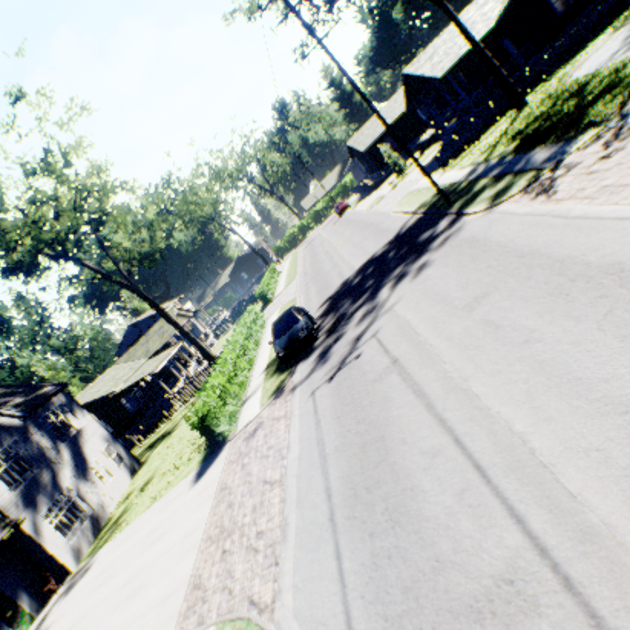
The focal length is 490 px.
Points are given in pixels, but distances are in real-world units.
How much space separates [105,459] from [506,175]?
2472cm

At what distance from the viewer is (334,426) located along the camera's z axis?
1258cm

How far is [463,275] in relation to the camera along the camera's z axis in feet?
49.7

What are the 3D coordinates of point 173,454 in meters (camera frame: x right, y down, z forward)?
(-7.51, 7.43, 24.59)

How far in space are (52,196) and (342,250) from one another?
21.4 metres

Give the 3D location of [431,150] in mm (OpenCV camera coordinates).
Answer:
(10643, -15228, 50966)

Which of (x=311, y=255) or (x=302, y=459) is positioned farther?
(x=311, y=255)

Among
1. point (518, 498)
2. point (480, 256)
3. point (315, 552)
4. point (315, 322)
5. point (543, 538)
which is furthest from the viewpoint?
point (315, 322)

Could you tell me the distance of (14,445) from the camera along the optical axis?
22453mm

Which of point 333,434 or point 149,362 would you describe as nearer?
point 333,434

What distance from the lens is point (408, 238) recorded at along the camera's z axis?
25396 millimetres

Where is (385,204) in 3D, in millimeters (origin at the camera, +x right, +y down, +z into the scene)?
(5511, -8854, 43281)

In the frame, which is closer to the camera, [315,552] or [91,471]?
[315,552]

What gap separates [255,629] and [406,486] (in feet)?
11.6

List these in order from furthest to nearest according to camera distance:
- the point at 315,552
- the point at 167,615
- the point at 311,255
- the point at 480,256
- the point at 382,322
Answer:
the point at 311,255, the point at 382,322, the point at 480,256, the point at 167,615, the point at 315,552

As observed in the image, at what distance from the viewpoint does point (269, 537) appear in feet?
33.1

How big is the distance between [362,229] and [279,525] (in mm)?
33894

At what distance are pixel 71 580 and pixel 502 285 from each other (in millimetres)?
20202

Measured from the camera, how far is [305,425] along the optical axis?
14165mm

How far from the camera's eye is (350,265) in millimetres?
31655

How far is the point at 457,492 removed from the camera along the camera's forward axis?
7.37m

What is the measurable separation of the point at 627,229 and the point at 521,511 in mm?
6744

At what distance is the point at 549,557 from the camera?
552 centimetres
